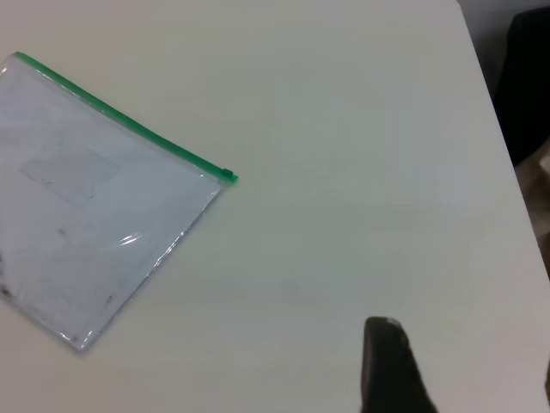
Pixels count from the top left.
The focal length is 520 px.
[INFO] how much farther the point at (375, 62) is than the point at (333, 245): 12.1 centimeters
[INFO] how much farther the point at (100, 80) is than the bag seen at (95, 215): 8.7 centimeters
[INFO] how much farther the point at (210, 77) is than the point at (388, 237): 9.9 centimeters
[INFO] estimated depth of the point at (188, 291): 49.9 centimeters
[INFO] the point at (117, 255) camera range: 51.4 centimeters
